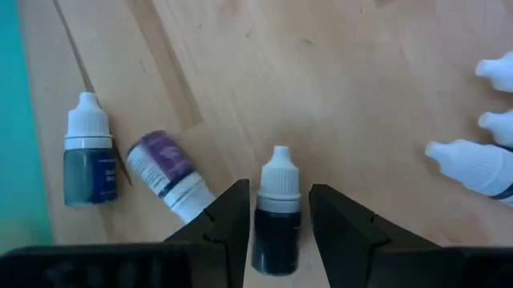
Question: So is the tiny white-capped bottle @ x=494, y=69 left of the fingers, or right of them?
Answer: right

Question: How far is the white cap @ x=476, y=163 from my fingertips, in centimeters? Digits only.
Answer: 7.0

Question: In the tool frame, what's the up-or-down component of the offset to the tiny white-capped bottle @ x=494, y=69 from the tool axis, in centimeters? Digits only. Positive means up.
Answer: 5.0

